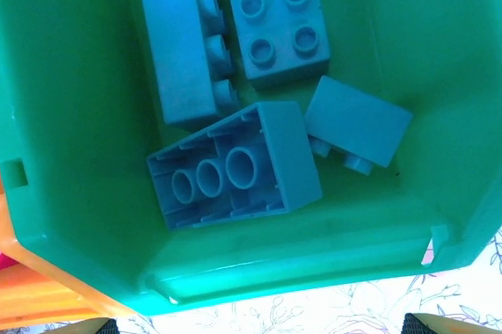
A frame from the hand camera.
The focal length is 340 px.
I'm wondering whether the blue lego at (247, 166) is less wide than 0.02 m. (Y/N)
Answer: N
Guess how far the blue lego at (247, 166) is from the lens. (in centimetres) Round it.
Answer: 11
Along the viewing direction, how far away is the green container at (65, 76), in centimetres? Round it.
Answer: 10
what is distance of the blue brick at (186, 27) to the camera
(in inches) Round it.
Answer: 5
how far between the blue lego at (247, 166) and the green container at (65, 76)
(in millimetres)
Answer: 59
